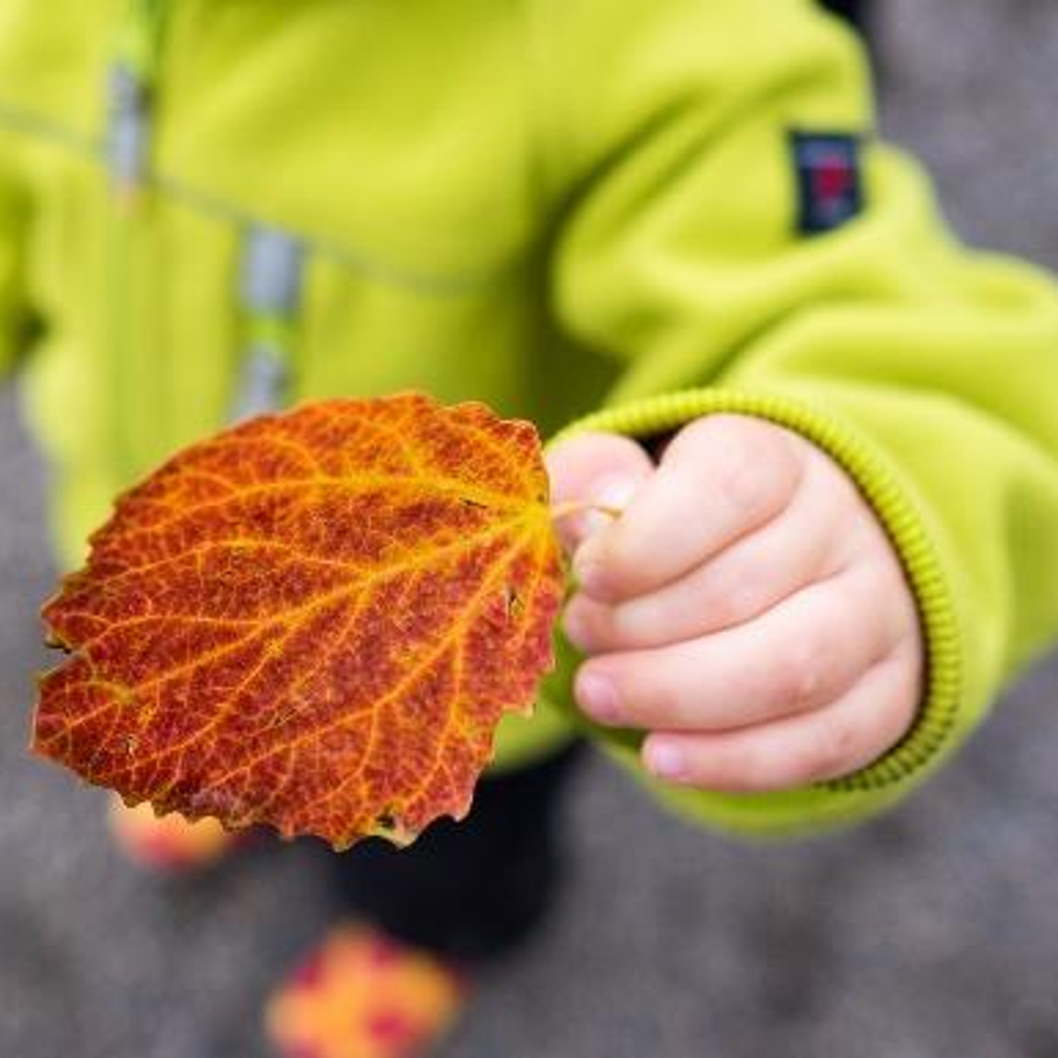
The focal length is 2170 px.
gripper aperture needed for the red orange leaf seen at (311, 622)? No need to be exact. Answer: 6 centimetres.
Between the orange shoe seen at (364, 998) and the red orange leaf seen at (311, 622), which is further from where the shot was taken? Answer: The orange shoe.
